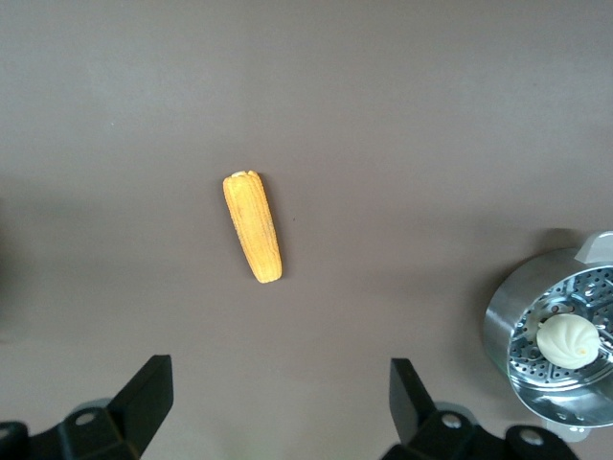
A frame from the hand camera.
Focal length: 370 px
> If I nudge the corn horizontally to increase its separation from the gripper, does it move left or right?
Left
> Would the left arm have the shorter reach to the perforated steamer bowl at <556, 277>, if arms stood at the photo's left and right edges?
No
